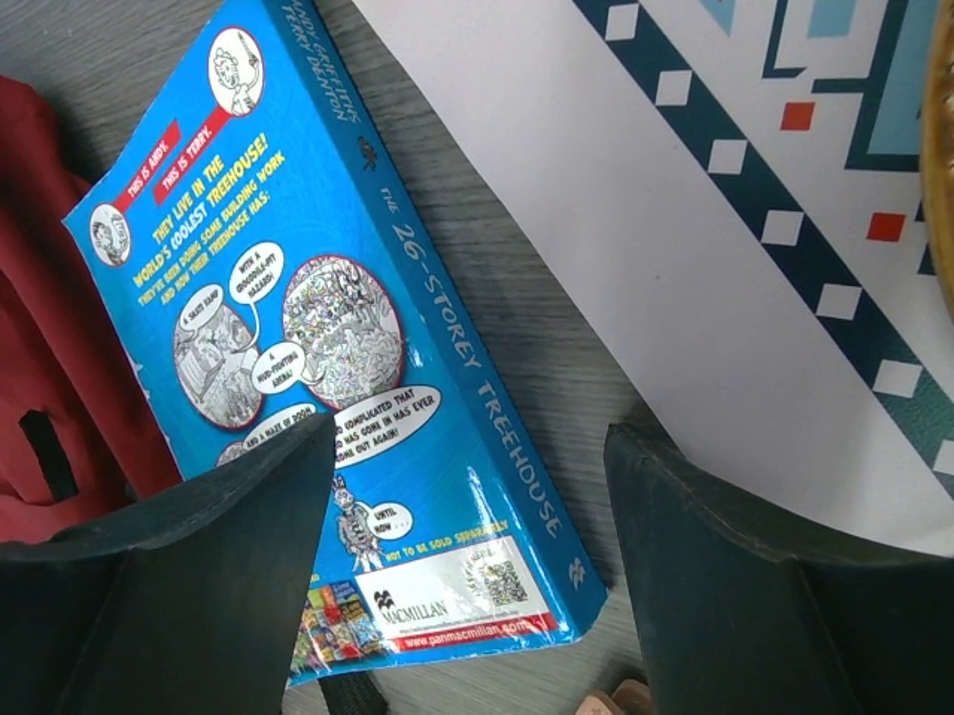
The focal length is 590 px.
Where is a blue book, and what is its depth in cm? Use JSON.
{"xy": [276, 286], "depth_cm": 17.5}
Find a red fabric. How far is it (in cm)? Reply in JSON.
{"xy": [64, 365], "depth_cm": 22.2}
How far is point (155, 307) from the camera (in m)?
0.209
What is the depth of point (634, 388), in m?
0.148
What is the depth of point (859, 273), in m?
0.112
